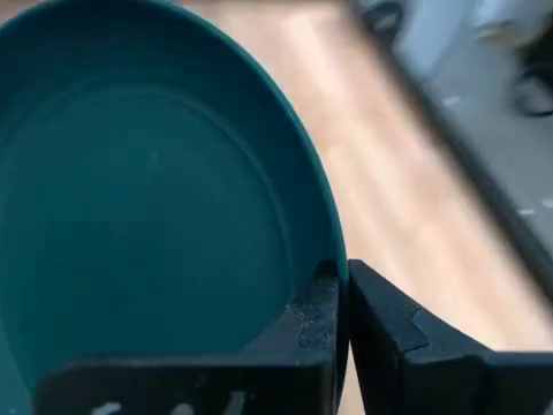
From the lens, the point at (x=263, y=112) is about 12.1 cm away.
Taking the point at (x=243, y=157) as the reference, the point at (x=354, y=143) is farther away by 31.4 cm.
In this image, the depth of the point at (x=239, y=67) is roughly 11.8 cm.
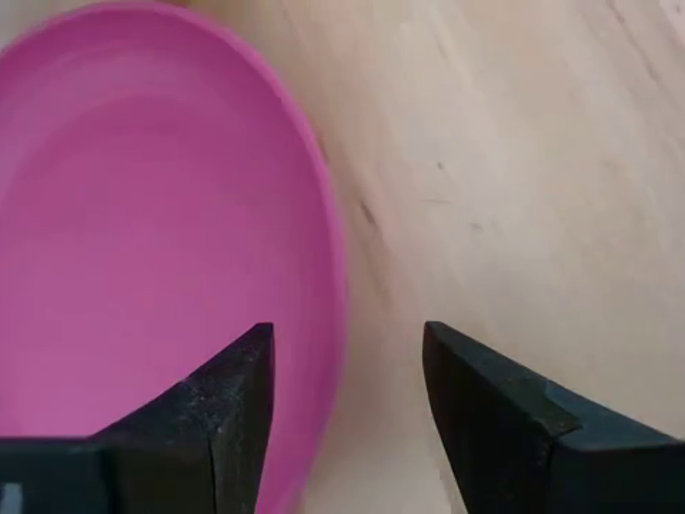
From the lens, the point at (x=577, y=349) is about 11.9 cm away.
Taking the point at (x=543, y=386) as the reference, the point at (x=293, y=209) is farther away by 6.1 cm.
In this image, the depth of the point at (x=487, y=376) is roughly 7.8 cm.
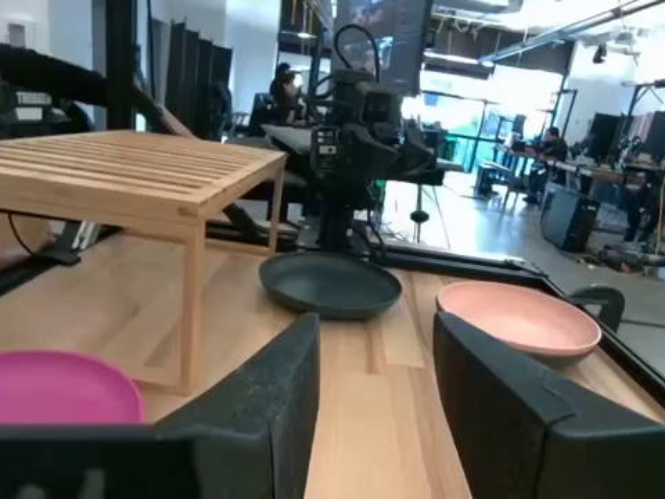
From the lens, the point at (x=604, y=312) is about 67.6 cm away.
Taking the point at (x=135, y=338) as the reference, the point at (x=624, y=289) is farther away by 314.6 cm.
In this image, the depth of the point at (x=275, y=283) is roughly 60.5 cm.
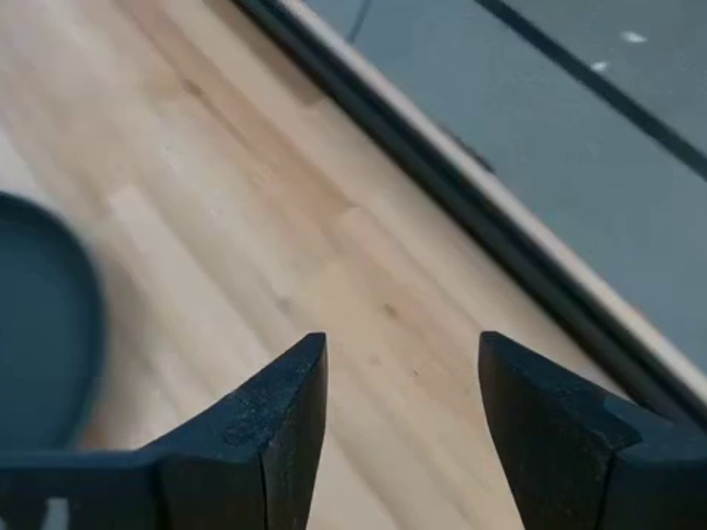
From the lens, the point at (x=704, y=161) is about 98.9 cm away.
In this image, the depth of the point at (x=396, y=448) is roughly 24.0 cm.
